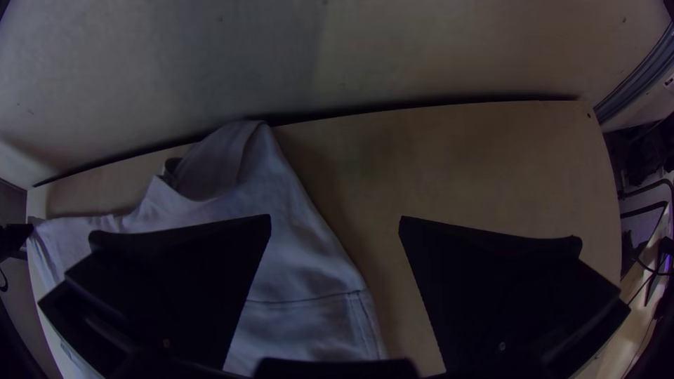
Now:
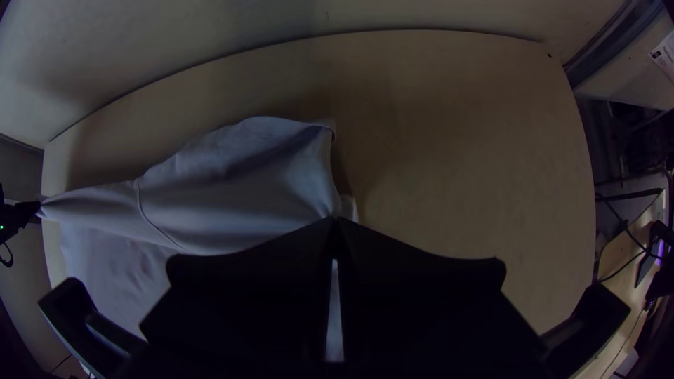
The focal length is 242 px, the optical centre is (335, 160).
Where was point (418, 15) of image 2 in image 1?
[466, 80]
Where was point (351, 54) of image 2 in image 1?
[383, 146]
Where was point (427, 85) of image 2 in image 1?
[483, 190]
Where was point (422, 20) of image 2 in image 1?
[468, 86]
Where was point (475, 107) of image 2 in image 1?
[532, 208]
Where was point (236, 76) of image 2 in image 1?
[220, 174]
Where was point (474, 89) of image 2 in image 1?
[530, 184]
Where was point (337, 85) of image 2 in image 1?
[367, 200]
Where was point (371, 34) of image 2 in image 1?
[408, 112]
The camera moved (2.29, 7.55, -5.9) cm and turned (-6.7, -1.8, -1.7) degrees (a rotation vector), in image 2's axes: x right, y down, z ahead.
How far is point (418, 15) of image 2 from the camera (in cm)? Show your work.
Match in image 1: (466, 80)
Lens distortion: too large to triangulate
Depth by eye ≈ 21.2 cm
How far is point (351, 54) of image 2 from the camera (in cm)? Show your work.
Match in image 1: (383, 146)
Lens distortion: too large to triangulate
Depth by eye ≈ 21.7 cm
